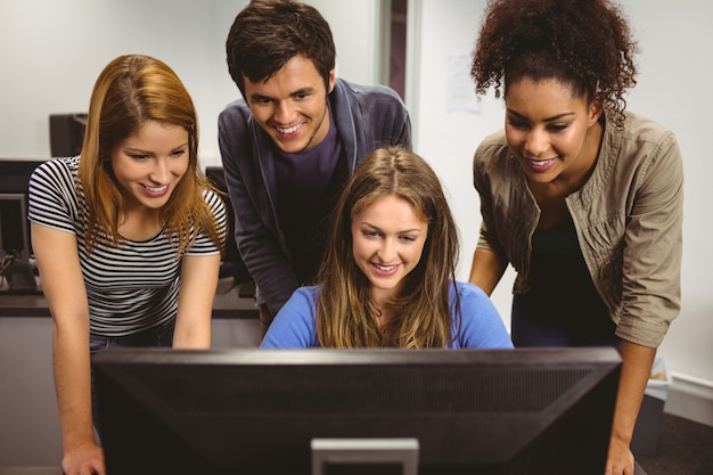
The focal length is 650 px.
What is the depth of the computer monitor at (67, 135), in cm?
376.6
